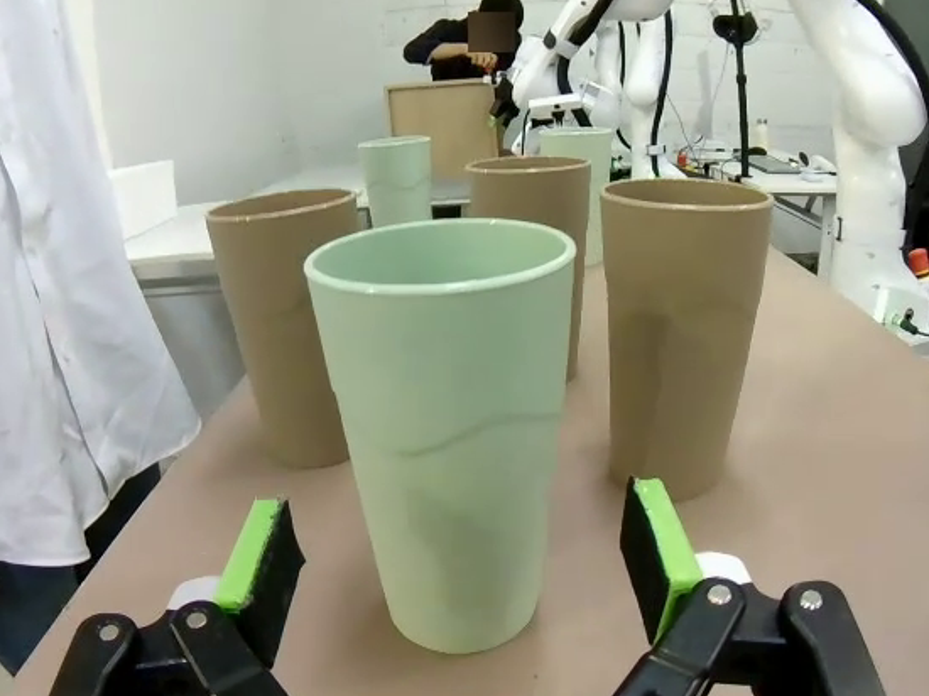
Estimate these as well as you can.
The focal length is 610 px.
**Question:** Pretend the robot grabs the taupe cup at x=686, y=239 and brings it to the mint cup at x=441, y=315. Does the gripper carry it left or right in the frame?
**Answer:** Left

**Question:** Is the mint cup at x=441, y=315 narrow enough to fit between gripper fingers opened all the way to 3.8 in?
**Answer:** Yes

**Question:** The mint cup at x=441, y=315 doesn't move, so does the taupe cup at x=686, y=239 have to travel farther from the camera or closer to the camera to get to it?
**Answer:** Closer

